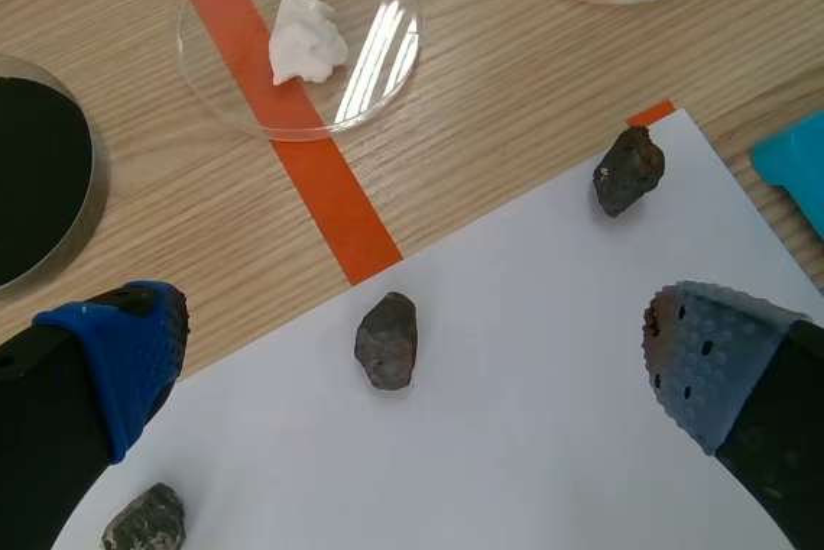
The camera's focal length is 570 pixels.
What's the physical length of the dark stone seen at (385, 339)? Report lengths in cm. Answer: approximately 3 cm
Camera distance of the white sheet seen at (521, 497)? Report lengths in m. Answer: approximately 0.18 m
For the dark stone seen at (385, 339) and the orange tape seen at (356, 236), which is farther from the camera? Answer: the orange tape
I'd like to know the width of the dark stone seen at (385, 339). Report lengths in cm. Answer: approximately 2 cm
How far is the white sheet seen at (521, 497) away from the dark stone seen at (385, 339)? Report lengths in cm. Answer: approximately 7 cm
